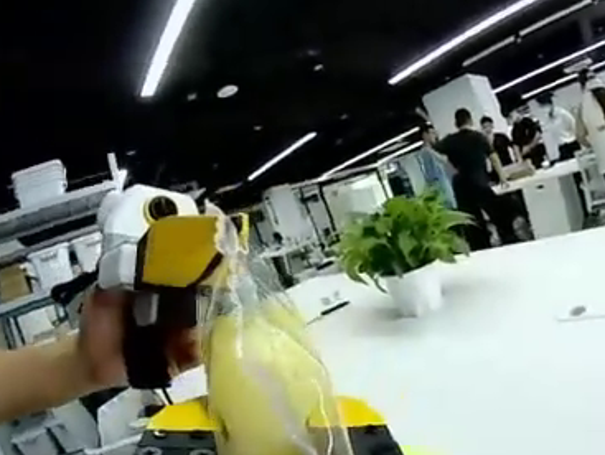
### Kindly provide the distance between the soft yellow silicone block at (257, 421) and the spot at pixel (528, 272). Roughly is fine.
1.0 meters.

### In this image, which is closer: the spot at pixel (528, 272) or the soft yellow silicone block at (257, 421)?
The soft yellow silicone block at (257, 421).

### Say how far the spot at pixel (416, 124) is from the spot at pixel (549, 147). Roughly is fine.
2.8 meters.

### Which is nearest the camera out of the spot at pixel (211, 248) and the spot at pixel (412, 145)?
The spot at pixel (211, 248).

